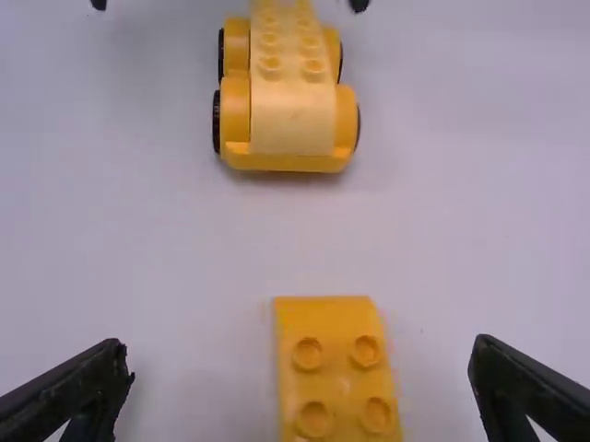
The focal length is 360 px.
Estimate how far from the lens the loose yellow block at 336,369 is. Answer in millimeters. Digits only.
98
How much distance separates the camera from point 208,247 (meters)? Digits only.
0.139
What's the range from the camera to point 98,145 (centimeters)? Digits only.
15.9
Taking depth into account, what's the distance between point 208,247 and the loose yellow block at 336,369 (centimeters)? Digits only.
6.8
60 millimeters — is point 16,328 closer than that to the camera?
No.
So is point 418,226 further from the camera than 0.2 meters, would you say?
No.
